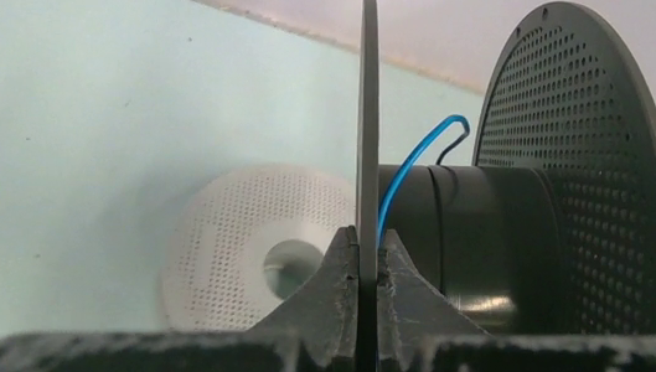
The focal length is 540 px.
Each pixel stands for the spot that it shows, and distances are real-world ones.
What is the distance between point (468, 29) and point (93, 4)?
433 mm

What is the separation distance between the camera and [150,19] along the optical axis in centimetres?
59.8

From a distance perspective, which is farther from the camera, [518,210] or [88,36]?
[88,36]

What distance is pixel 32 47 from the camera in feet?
1.733

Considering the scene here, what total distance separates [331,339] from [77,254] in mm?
415

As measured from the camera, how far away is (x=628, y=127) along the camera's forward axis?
0.123m

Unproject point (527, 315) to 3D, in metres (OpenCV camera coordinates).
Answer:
(0.058, 0.038, 0.152)

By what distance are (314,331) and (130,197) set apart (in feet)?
1.424

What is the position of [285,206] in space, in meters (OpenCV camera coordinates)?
(-0.034, 0.017, 0.448)

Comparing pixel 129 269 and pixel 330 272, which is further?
pixel 129 269

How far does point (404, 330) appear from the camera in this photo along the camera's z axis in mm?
80

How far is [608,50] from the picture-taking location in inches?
5.25

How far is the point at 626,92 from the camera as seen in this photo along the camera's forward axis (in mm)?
124

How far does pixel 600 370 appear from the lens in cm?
3.2

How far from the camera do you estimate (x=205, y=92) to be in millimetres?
569

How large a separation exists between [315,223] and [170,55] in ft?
0.870

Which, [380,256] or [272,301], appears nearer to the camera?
[380,256]

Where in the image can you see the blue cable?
[406,166]

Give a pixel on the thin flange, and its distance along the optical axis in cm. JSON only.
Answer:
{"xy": [370, 102], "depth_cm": 13.0}
